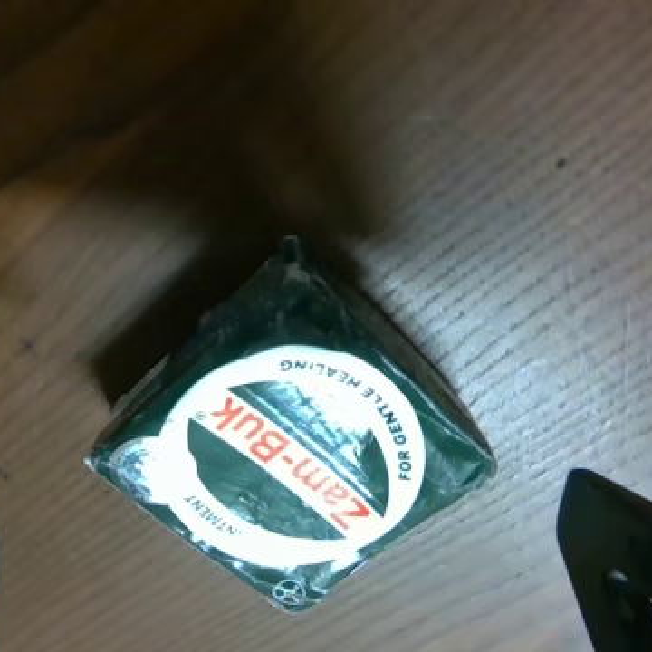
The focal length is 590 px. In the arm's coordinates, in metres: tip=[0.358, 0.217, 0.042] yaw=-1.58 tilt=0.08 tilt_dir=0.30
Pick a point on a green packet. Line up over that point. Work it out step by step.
Green packet: at (290, 442)
Going straight down, the gripper lands at: (265, 451)
Error right in the picture ≈ 0.005 m
Error up in the picture ≈ 0.002 m
Picture right, in the arm's axes = (cos(yaw), sin(yaw)) = (cos(-1.58), sin(-1.58)) = (-0.009, -1.000)
Picture up, in the arm's axes = (-sin(yaw), cos(yaw)) = (1.000, -0.009)
Move = error right * picture right + error up * picture up = 0.005 * (-0.009, -1.000) + 0.002 * (1.000, -0.009) = (0.002, -0.005) m
New position = tip + move = (0.358, 0.217) + (0.002, -0.005) = (0.360, 0.212) m
Distance to move = sqrt(0.002^2 + (-0.005)^2) = 0.005 m
Lined up to begin with (within 0.02 m)? 0.005 < 0.02, so yes
